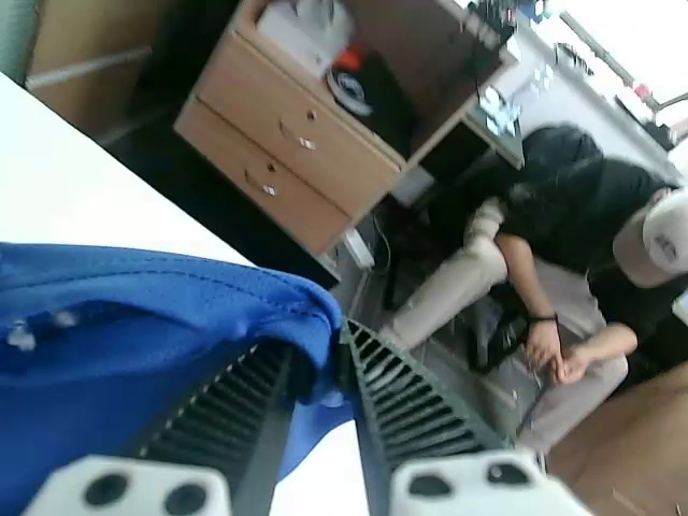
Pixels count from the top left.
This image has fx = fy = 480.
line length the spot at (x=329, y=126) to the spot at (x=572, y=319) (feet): 3
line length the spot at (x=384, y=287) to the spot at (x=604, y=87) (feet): 4
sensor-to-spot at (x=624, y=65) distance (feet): 7
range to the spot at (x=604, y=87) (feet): 6
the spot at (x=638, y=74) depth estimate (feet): 7
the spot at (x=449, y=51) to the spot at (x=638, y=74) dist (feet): 4
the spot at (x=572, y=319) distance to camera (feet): 5
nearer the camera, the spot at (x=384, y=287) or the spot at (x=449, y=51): spot at (x=449, y=51)
